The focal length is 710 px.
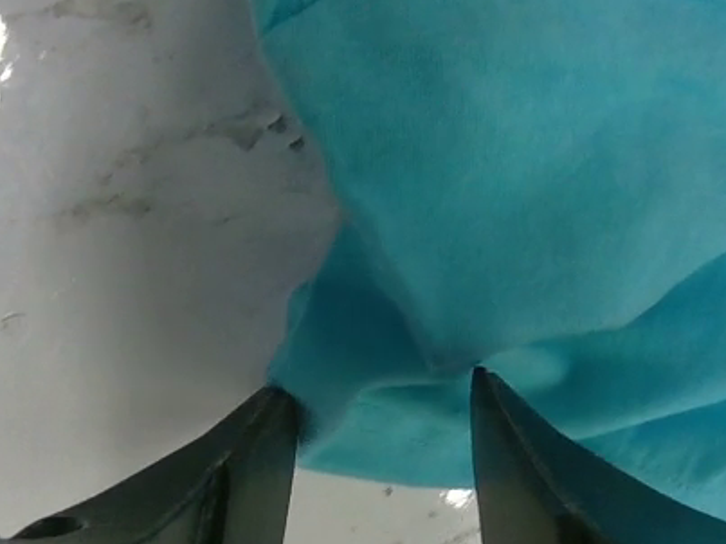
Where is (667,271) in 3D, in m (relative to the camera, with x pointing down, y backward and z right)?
(0.000, -0.143, 0.063)

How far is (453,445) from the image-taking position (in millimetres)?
156

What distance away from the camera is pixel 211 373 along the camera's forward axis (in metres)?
0.14

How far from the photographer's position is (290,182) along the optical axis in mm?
139

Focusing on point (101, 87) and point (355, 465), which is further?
point (355, 465)

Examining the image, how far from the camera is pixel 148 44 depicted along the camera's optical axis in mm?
125

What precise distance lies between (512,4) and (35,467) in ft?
0.41

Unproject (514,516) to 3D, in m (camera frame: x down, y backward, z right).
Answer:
(0.035, -0.098, 0.022)

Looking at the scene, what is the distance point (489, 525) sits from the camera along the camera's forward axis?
12.2 centimetres

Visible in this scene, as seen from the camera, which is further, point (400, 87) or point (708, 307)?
point (708, 307)

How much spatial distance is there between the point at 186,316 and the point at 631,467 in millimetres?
106

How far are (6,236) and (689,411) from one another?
0.479 ft

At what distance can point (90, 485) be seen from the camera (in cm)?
14.4

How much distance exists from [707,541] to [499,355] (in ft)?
0.27

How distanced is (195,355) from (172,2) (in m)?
0.07

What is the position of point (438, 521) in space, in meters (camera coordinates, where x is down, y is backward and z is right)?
(0.063, -0.174, 0.019)

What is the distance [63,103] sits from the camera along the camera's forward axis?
12.4 centimetres

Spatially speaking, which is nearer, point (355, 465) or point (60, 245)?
point (60, 245)

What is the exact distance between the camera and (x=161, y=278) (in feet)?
0.45

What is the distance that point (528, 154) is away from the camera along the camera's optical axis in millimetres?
131

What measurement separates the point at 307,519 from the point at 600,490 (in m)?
0.10
